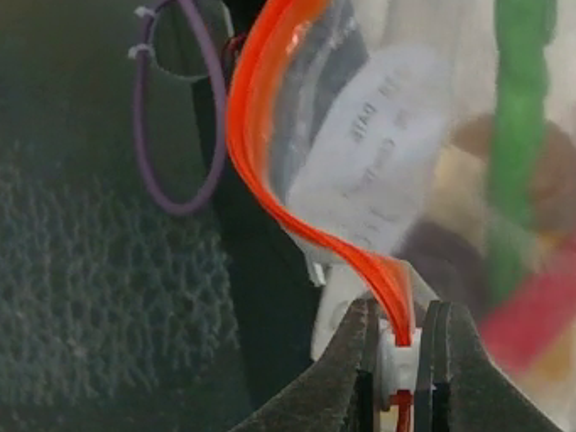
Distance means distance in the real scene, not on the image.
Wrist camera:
Q: Kindly provide the distance between point column 70, row 355 and point column 215, row 194.
A: About 14.1 cm, straight-line.
Q: Kindly provide the distance between point column 137, row 399 and point column 117, row 274.
A: About 8.7 cm, straight-line.
Q: Kindly provide the distance between point column 242, row 314 and point column 73, row 88.
A: About 24.9 cm, straight-line.
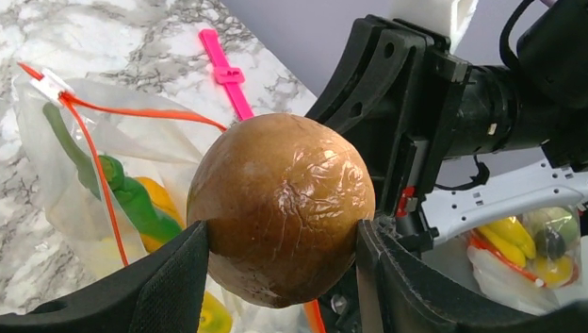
Q: Kindly provide the distance between point column 383, row 185 and point column 398, row 24.
A: About 8.5 cm, straight-line.
Q: Kindly provide the distance between point column 367, row 277 and point column 34, row 241.
A: About 34.8 cm, straight-line.
Q: Kindly provide the distance between point column 302, row 256 and point column 516, row 233.
A: About 85.8 cm, straight-line.
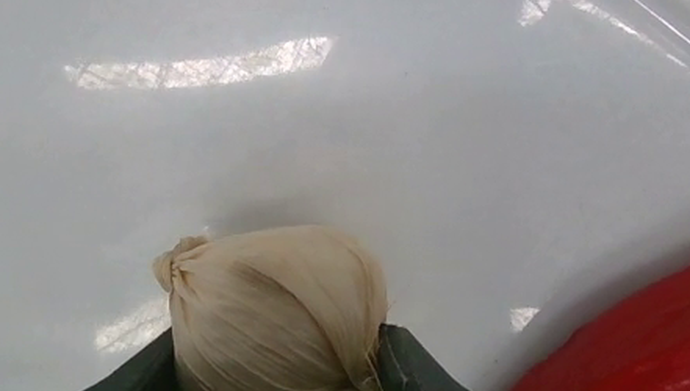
Q: Kindly provide the distance between point column 395, row 285 and point column 69, row 77.
A: About 9.5 cm, straight-line.
Q: Kindly provide the distance between point column 179, row 16 and point column 232, row 232.
A: About 5.3 cm, straight-line.
Q: Kindly provide the distance between point column 349, row 344 and point column 212, row 360.
A: About 2.7 cm, straight-line.
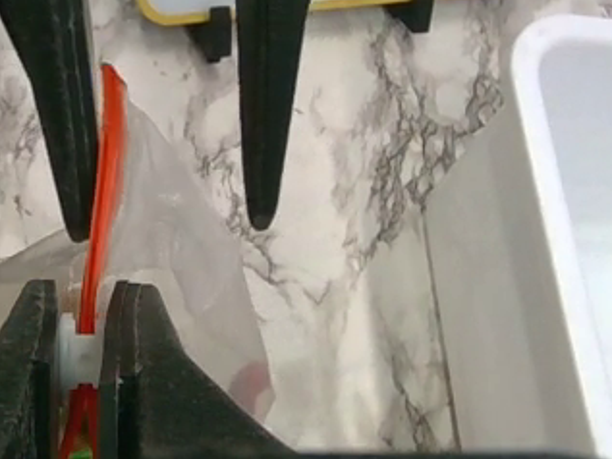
Q: Kindly provide the distance between point column 518, row 417 and point column 510, row 215.
A: About 9.4 cm, straight-line.
Q: Kindly provide the distance between point column 78, row 220 and point column 327, row 224.
A: About 37.1 cm, straight-line.
Q: Kindly provide the distance between point column 74, row 101 and point column 387, row 442.
A: About 37.0 cm, straight-line.
